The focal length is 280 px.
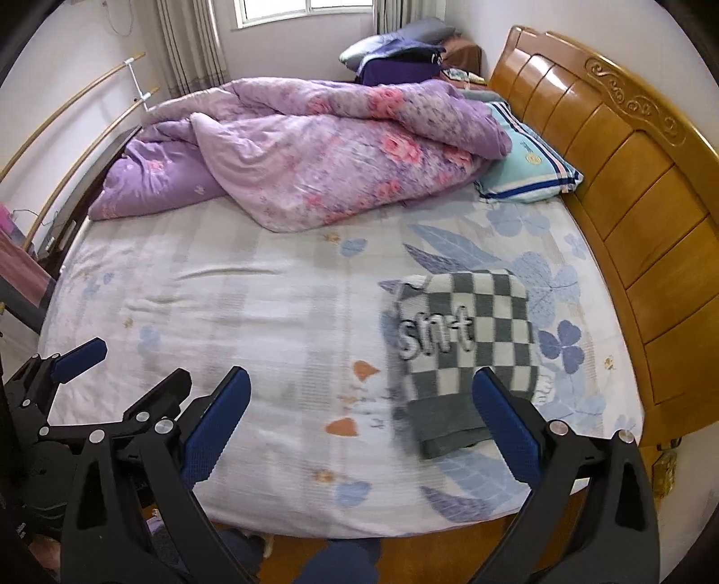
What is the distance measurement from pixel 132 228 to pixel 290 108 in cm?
76.4

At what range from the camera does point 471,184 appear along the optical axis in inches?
32.52

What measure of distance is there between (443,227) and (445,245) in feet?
0.209

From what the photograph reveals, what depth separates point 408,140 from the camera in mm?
680

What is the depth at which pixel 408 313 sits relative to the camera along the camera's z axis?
0.510m

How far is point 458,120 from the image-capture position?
23.63 inches

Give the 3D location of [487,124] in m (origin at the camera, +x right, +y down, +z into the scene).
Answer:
(0.357, -0.472, 0.611)

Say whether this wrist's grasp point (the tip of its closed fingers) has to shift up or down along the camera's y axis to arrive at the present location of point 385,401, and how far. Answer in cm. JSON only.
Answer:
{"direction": "down", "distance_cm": 17.9}

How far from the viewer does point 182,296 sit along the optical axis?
2.067 ft

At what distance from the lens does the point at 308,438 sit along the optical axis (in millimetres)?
478

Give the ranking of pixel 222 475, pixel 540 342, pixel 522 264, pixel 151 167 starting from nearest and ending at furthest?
pixel 222 475 < pixel 540 342 < pixel 522 264 < pixel 151 167

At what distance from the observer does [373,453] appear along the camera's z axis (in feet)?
1.527

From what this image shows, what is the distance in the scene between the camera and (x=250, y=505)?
0.400 m

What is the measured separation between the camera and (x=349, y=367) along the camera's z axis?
549mm

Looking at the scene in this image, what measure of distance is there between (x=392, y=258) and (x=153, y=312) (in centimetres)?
66.8

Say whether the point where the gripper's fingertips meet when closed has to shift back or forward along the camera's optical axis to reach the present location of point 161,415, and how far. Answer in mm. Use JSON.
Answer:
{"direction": "back", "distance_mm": 31}

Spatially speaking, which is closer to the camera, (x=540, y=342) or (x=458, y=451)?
(x=458, y=451)

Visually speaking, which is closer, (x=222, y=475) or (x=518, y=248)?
(x=222, y=475)

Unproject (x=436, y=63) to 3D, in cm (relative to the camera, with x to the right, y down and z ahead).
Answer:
(55.6, -165.8, 143.4)

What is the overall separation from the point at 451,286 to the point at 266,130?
74.5 cm

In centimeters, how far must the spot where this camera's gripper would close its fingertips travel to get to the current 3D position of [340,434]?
42.8

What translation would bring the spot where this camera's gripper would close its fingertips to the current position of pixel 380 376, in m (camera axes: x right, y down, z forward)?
(0.040, 0.131, 0.410)

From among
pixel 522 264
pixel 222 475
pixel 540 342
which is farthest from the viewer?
pixel 522 264

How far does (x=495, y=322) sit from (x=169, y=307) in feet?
2.580

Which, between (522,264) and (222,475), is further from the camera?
(522,264)

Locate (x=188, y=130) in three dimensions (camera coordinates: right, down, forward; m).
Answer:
(-0.705, -0.670, 0.837)

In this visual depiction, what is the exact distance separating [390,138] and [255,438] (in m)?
0.802
